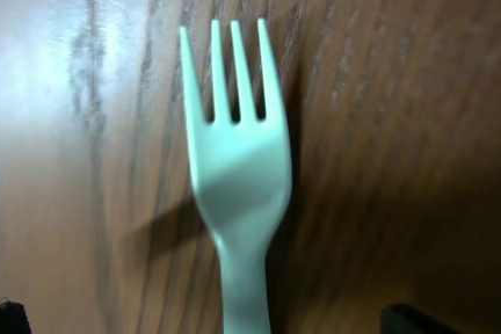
is the fork @ <238, 150> left of the gripper?
A) Yes
B) No
-> B
Does 0.03 m of forward motion undershoot the fork @ <238, 150>, in terms of where the gripper's fingertips end up?
A) No
B) Yes
-> A
